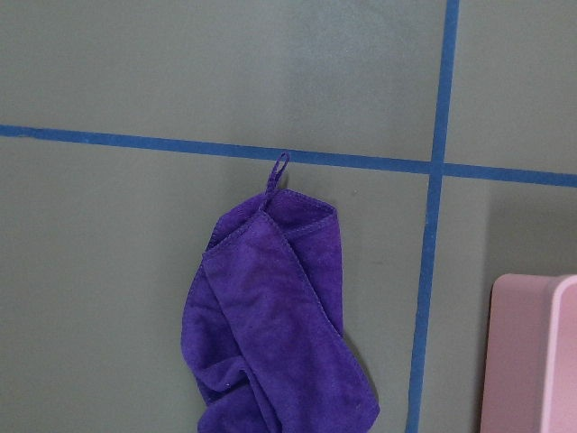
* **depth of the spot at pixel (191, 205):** 34.4 cm
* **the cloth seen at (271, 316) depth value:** 31.7 cm
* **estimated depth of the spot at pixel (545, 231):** 32.1 cm
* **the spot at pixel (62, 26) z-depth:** 35.6 cm
